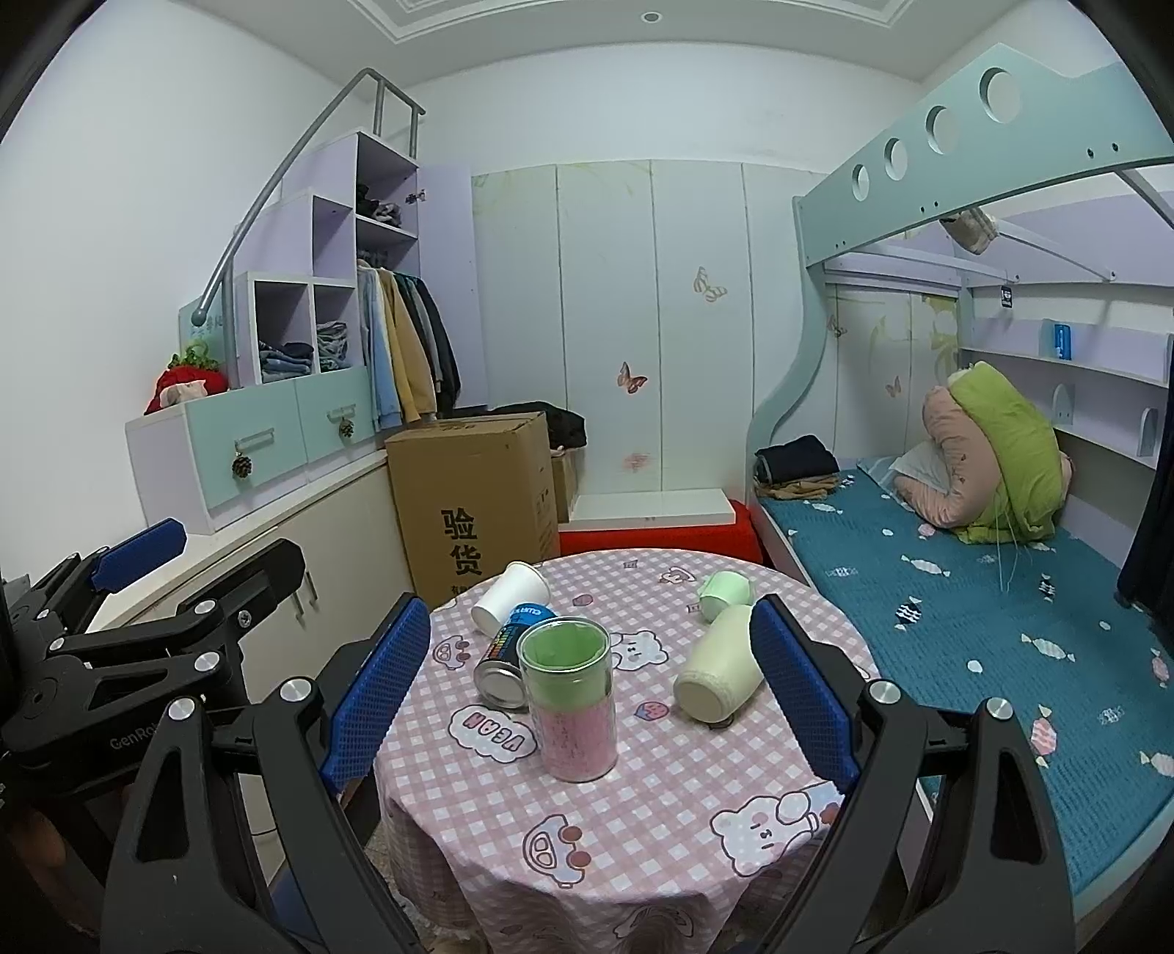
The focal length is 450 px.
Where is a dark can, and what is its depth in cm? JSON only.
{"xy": [495, 677], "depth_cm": 39.4}
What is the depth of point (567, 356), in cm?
186.3
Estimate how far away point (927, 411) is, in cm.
137.3
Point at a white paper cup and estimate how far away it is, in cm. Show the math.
Location: (519, 584)
Opposite edges: (472, 617), (542, 575)
Apparent size = sqrt((542 - 472)^2 + (617 - 575)^2) = 82 px
Real size ≈ 10.3 cm
Depth = focal length * real size / apparent size = 450 * 10.3 / 82 = 56.5 cm
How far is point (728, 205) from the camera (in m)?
1.60
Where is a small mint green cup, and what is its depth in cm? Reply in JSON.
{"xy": [564, 654], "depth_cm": 33.3}
